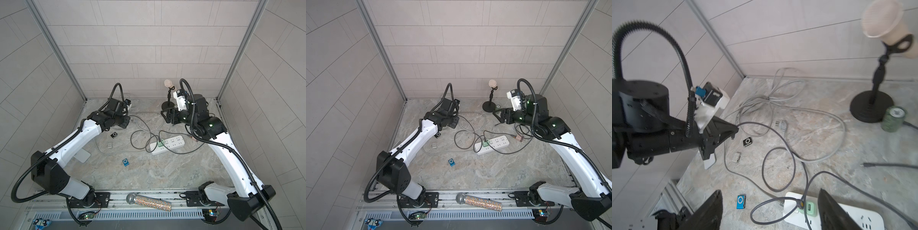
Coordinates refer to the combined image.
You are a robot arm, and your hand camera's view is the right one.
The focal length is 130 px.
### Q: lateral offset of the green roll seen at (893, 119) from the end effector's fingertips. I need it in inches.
13 in right

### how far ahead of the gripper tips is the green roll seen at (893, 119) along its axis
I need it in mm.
242 mm

